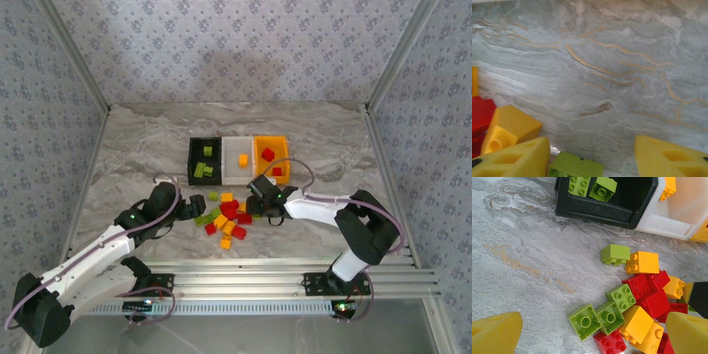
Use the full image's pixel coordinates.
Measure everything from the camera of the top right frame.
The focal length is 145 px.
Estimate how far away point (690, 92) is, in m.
0.09
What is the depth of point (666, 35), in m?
0.09
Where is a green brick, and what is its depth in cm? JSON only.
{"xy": [575, 168], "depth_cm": 8.6}
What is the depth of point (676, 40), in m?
0.09
